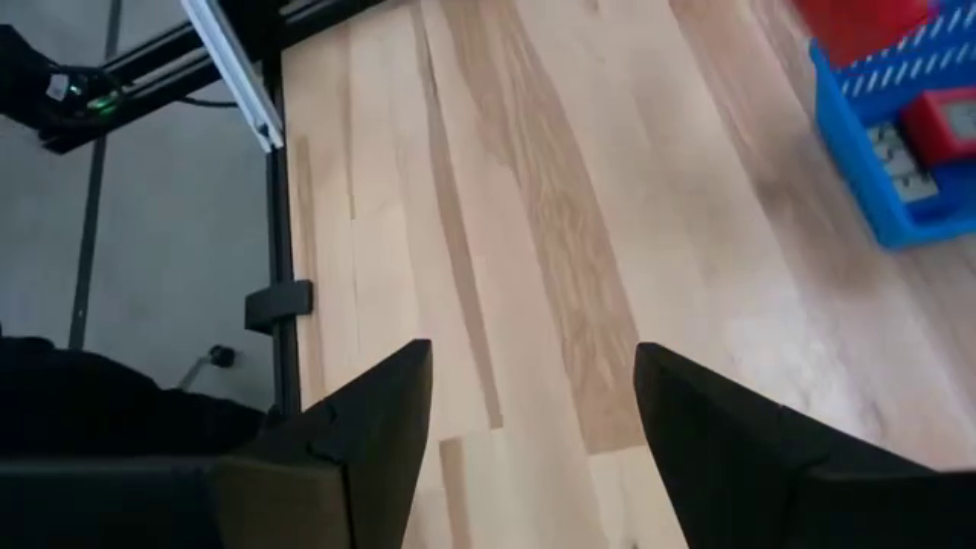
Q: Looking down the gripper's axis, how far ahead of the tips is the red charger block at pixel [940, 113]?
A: 15.9 cm.
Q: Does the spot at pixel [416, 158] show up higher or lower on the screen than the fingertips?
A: Higher.
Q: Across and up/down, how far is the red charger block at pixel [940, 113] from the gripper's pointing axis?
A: 21.0 cm to the right, then 4.6 cm up.
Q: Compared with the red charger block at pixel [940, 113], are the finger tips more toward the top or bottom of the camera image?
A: Bottom.
